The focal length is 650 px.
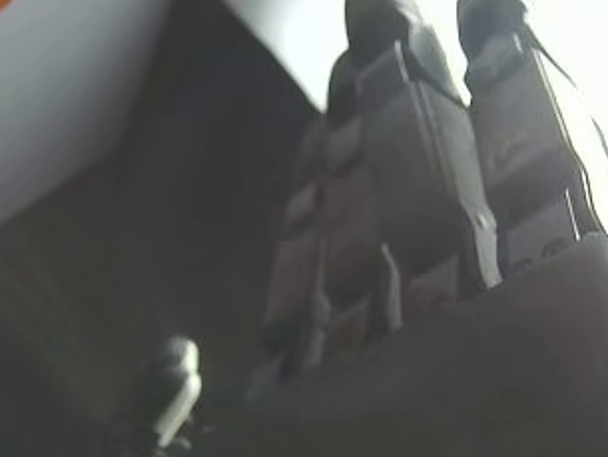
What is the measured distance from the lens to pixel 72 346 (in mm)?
751

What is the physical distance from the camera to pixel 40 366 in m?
0.719

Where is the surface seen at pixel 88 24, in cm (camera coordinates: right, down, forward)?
(-17.5, -16.6, 54.1)

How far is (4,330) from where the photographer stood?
0.711 meters

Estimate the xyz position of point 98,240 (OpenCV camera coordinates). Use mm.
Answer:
(-257, 15, 824)

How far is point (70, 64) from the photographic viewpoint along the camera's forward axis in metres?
0.566

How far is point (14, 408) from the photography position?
0.686 m

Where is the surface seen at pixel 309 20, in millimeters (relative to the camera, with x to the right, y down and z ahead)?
(5, -174, 553)

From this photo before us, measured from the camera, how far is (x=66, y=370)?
73.7 cm

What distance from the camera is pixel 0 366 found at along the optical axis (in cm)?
69.5

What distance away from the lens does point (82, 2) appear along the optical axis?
507mm

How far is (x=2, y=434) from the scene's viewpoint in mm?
669
